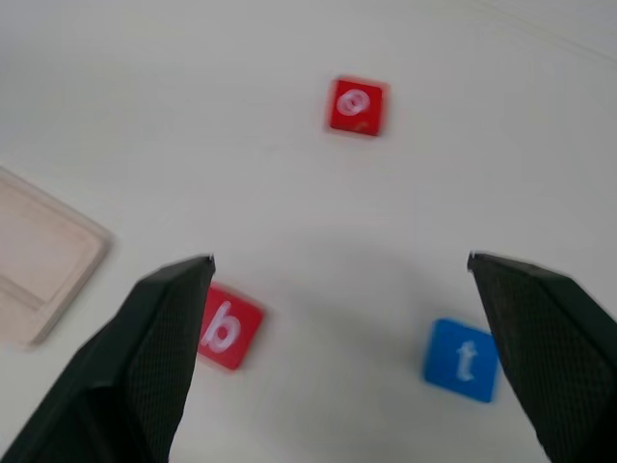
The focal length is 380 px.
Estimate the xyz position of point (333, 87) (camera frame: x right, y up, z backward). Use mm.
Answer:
(17, 81, -213)

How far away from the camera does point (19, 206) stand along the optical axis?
7.41 inches

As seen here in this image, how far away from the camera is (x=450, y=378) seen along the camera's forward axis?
162mm

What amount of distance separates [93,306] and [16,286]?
3.8cm

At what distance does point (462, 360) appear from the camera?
0.163 metres

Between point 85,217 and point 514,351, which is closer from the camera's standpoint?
point 514,351

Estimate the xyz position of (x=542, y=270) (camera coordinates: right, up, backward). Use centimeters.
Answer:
(5.1, -0.8, -8.0)

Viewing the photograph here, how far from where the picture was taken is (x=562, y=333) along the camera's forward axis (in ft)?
0.222

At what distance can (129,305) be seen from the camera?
70 mm

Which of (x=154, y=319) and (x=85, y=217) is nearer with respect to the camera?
(x=154, y=319)

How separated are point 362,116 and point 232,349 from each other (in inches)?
5.45

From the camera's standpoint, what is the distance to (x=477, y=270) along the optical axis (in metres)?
0.100

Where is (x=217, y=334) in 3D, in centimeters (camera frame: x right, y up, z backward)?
(-3.8, -4.6, -16.9)

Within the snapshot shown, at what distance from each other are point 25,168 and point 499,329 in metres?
0.224

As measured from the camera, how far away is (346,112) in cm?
20.9

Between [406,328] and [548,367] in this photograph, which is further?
[406,328]

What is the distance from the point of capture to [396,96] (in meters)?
0.215

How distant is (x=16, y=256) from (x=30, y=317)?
0.031 m

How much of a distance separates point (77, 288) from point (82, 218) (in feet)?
0.113

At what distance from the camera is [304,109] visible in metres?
0.208

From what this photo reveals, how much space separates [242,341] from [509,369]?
111 millimetres
